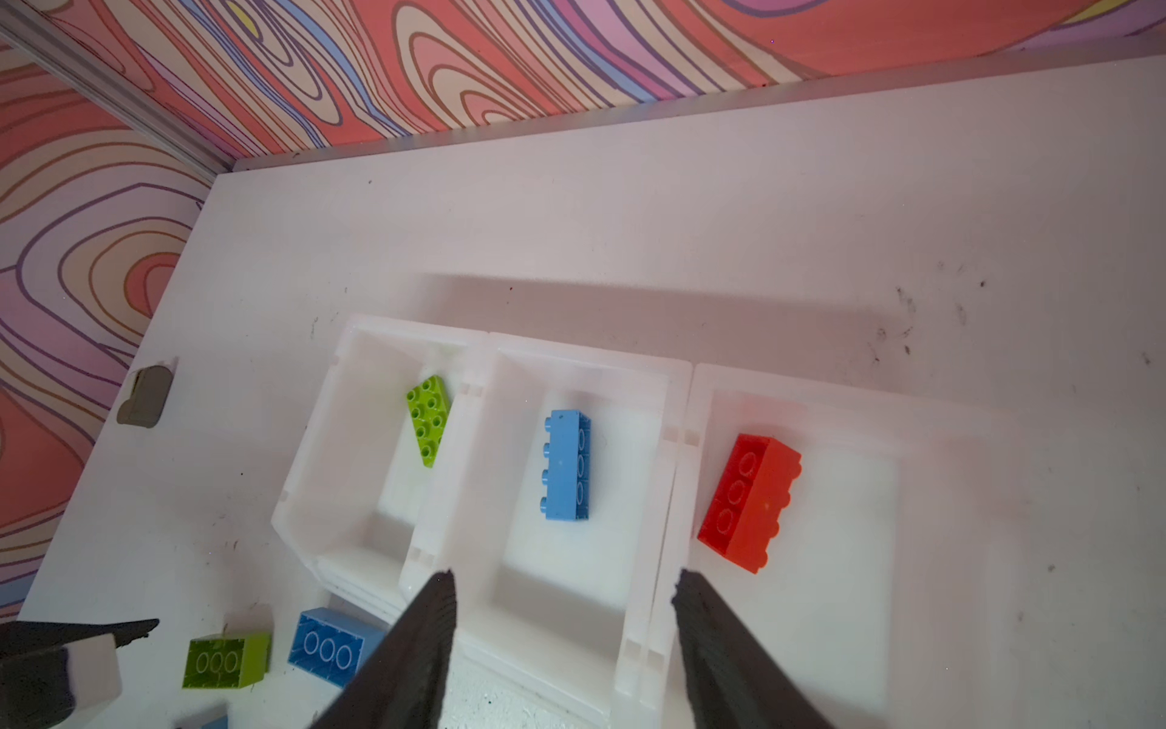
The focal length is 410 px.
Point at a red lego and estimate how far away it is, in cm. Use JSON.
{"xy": [763, 466], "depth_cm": 21.3}
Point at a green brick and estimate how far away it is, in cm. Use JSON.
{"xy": [225, 659], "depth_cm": 31.9}
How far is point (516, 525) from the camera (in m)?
0.286
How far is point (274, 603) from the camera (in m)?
0.343
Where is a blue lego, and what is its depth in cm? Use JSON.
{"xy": [565, 502], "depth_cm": 24.6}
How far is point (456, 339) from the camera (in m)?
0.256
